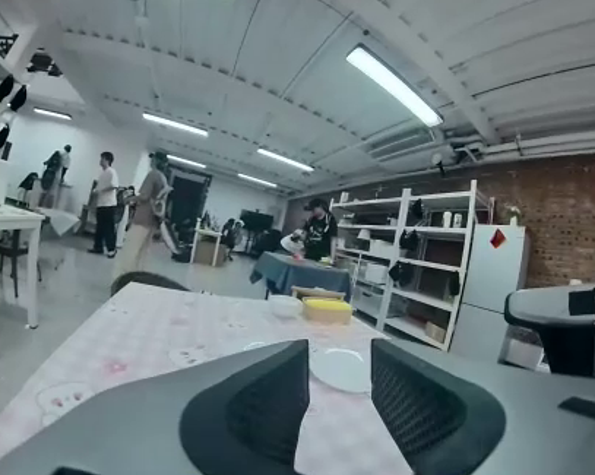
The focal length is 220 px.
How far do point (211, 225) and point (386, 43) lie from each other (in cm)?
533.5

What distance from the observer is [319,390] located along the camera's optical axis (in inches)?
12.94

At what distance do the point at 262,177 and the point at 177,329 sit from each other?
5.738 m

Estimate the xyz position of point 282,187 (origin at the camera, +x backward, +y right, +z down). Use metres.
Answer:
(-6.031, -0.417, -1.357)

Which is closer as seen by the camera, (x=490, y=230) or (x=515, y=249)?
(x=515, y=249)

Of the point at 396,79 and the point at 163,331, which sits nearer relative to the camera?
the point at 163,331

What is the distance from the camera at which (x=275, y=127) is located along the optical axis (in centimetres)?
412.0

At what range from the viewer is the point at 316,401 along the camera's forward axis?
301 millimetres

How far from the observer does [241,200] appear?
233.09 inches

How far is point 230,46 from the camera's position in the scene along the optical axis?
217.1 cm

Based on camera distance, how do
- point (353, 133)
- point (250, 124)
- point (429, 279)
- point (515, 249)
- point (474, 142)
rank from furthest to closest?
point (250, 124) → point (353, 133) → point (429, 279) → point (474, 142) → point (515, 249)

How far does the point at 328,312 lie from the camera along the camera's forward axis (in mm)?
686

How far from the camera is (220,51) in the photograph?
7.505 feet

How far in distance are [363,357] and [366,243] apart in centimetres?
352.9

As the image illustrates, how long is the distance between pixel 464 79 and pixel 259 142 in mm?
4322

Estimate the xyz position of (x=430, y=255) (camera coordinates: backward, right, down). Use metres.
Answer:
(-3.009, 2.038, 0.285)

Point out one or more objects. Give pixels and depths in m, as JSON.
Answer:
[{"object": "plate", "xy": [347, 374], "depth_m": 0.382}]

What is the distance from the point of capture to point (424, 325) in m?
2.703
